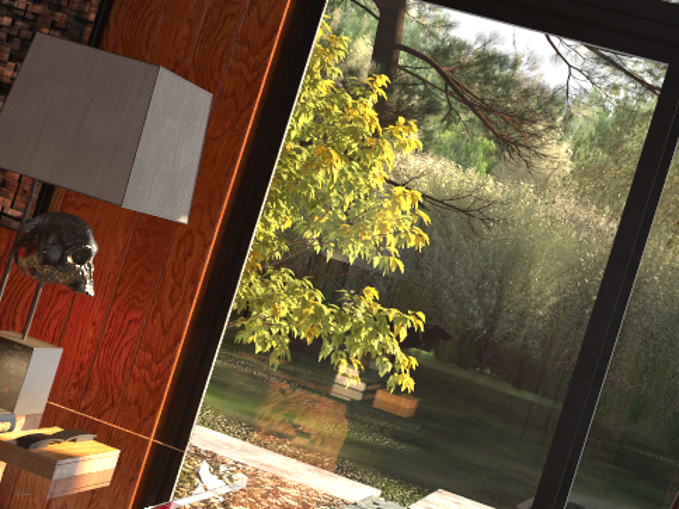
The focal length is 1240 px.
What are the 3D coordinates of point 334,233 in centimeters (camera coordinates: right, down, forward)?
(-1, -6, 350)

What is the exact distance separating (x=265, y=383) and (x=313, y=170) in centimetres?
62

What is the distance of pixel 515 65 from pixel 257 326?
1028mm

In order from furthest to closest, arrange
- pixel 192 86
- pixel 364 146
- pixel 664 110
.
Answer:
pixel 364 146 > pixel 664 110 > pixel 192 86

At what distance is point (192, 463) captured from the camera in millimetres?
2536

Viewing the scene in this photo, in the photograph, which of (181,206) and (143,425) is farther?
(143,425)

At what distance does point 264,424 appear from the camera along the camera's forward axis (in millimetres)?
3515

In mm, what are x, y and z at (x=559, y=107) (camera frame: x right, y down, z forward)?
(598, -401, 3360)

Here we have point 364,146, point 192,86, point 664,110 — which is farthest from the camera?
point 364,146

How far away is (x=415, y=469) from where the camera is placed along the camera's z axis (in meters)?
3.39

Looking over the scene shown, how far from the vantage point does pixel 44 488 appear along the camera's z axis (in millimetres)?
2005

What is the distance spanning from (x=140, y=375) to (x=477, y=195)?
1073 mm

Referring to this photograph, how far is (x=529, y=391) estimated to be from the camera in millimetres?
3322

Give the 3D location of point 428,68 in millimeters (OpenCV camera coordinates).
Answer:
(250, -522, 3468)

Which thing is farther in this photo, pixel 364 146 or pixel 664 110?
pixel 364 146

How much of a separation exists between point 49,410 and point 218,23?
54.1 inches

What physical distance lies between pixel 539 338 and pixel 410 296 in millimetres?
374

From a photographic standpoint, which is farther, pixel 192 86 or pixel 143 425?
pixel 143 425

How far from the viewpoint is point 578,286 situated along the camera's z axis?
3.31m

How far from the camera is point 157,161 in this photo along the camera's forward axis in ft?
8.02

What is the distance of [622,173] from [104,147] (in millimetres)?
1520

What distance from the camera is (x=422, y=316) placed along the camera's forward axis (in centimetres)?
342

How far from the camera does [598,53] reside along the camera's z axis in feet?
11.0
